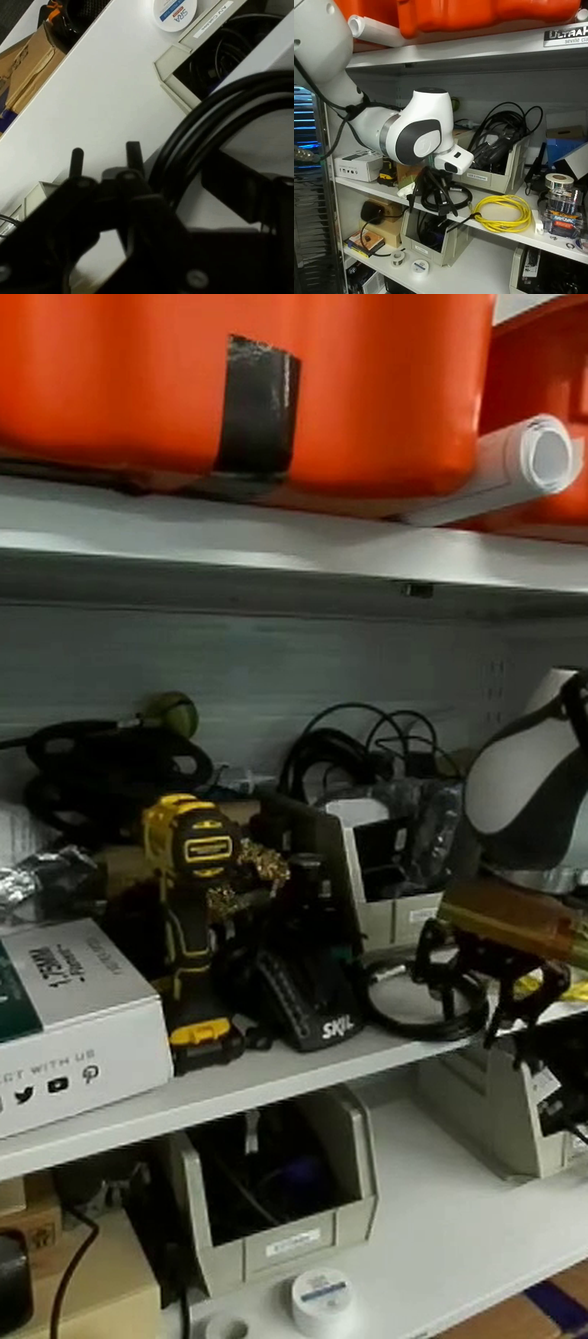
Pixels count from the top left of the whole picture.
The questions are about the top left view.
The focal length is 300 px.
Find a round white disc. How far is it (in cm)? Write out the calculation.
Pixel: (177, 14)
Opposite edges: (154, 16), (194, 16)
Apparent size = 194 − 154 = 40 px
Actual size ≈ 5.5 cm
Distance from the camera = focal length × actual size ÷ apparent size = 300 × 5.5 ÷ 40 = 41.2 cm
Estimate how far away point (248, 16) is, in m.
0.352
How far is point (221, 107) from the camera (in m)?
0.137
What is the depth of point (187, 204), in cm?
16.9
